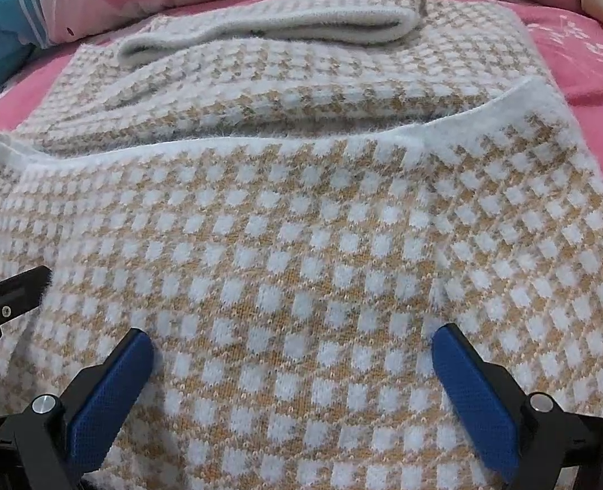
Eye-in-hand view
**Order pixel (430, 363) and pixel (88, 264) by distance to the camera: which is closest?**
Closer: pixel (430, 363)

**Order pixel (120, 85) and the half-folded sweater at pixel (293, 258) by distance to the camera: which is closest?**
Closer: the half-folded sweater at pixel (293, 258)

**Order pixel (197, 226) and pixel (286, 358) by distance to the camera: which is closest?**
Closer: pixel (286, 358)

